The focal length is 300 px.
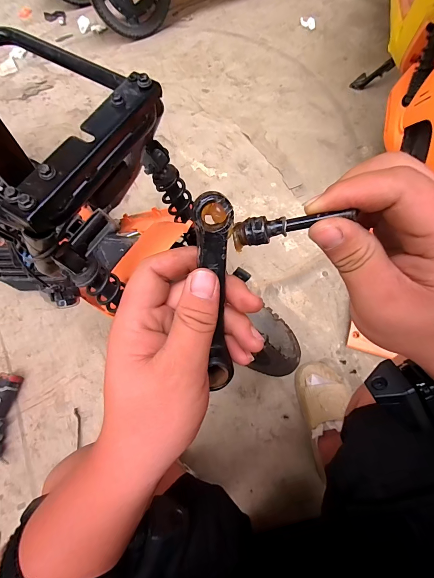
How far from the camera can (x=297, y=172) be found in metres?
1.101

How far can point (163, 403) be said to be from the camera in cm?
15.6

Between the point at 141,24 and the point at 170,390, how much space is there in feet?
6.439

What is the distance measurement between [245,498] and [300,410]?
0.243m

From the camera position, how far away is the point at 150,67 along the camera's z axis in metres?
1.414

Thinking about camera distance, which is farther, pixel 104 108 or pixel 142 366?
pixel 104 108

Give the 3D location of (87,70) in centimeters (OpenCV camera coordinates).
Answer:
(-15.8, -26.6, 36.4)

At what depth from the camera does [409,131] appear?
0.851 metres

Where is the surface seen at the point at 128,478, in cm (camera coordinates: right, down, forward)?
(-4.9, 10.6, 16.7)

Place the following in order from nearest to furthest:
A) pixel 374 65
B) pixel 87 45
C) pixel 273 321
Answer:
pixel 273 321, pixel 374 65, pixel 87 45

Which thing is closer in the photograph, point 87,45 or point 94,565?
point 94,565

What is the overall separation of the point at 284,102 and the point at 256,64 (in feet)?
1.001

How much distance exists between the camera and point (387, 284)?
0.501 ft

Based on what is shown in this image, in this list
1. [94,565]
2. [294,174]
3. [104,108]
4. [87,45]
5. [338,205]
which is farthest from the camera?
[87,45]

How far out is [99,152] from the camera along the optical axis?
305mm

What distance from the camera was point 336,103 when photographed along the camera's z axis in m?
1.246

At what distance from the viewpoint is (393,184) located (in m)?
0.136

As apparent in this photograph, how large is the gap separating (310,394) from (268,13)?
1885 mm

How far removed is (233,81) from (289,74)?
0.837 ft

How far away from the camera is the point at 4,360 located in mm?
861

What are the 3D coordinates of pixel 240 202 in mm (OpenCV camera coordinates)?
(84, -305, 1055)

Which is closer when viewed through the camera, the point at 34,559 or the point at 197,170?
the point at 34,559

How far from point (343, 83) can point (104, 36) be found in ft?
4.093
